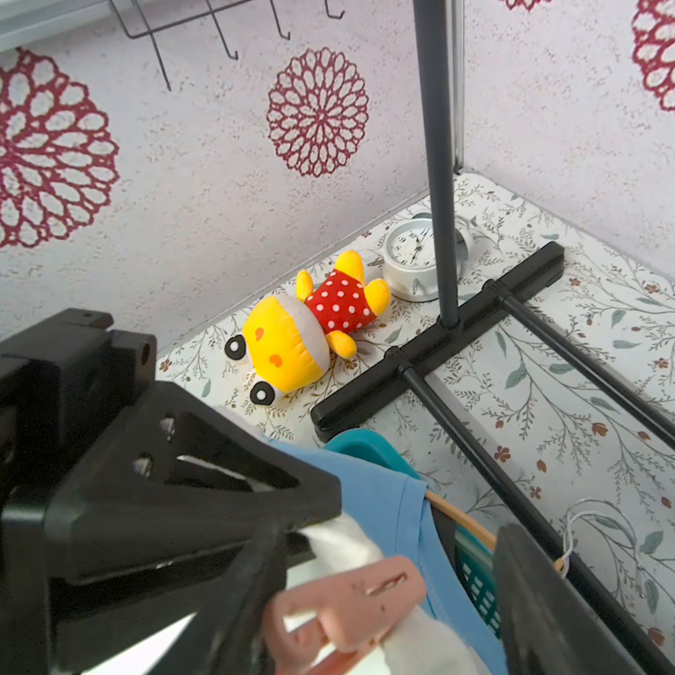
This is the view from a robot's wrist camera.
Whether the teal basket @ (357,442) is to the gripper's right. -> no
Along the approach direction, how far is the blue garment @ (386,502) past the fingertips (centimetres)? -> 14.9 centimetres
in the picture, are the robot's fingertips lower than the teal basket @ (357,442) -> yes
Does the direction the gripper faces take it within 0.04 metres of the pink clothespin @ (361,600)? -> yes
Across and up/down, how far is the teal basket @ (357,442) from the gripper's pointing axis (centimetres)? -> left 3.2 centimetres, down 16.5 centimetres
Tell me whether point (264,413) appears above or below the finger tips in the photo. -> above
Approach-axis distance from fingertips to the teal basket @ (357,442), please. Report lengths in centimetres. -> 21.1 centimetres
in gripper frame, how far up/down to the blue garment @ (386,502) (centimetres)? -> down 16.0 centimetres
